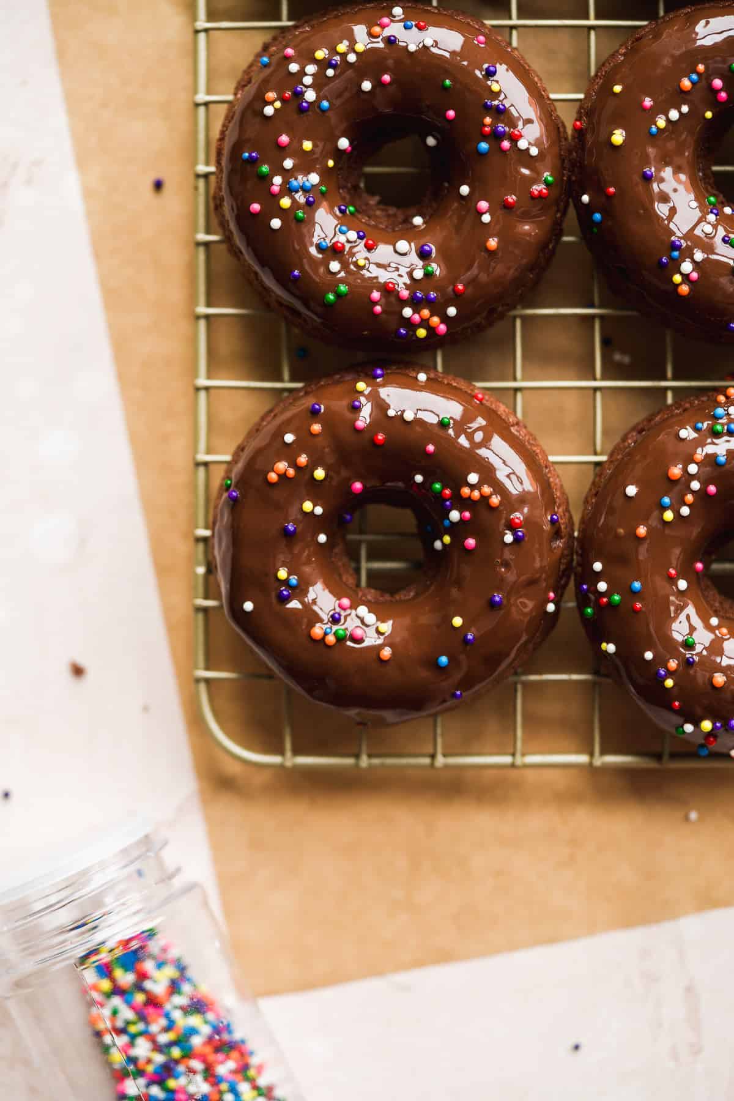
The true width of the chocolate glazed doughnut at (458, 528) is 3in.
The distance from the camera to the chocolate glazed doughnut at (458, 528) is 13in.
